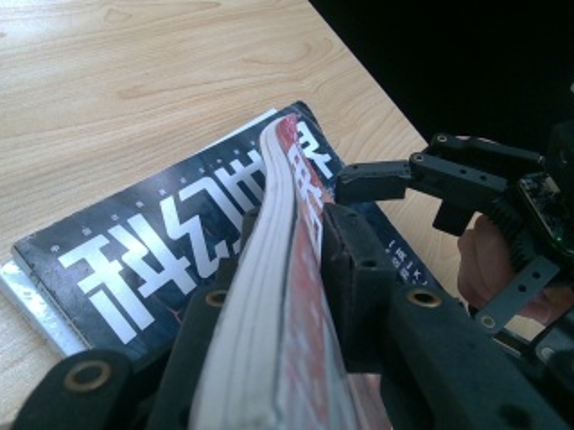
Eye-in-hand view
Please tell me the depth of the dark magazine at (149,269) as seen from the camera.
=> 15.6 centimeters
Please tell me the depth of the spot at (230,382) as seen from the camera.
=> 5.3 centimeters
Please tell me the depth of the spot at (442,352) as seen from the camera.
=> 6.0 centimeters
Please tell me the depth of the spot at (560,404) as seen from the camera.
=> 5.7 centimeters
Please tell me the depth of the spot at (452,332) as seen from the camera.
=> 6.4 centimeters
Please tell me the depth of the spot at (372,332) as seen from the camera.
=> 7.9 centimeters
